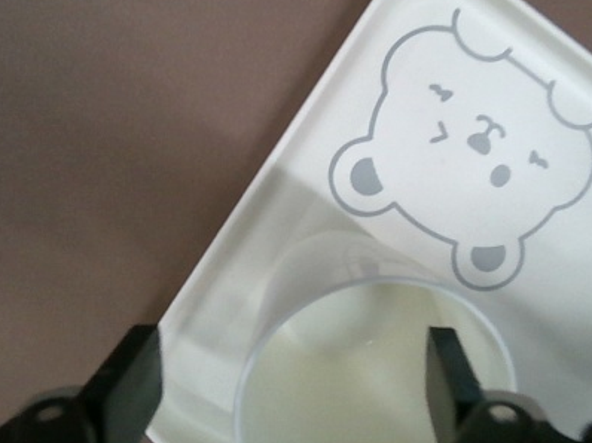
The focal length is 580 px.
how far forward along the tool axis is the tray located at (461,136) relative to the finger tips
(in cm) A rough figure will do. About 7 centimetres
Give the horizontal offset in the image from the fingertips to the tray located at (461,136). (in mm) 64 millimetres right
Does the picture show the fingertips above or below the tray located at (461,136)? Below
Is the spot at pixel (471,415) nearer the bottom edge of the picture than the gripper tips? Yes
